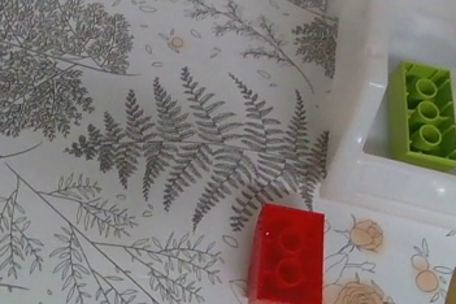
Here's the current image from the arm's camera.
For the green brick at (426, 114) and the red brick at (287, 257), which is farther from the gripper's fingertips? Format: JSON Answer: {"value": "green brick"}
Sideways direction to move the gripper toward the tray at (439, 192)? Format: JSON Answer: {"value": "right"}
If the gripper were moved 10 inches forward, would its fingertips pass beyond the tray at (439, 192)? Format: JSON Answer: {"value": true}
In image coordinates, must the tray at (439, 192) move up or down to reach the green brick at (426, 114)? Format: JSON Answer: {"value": "up"}
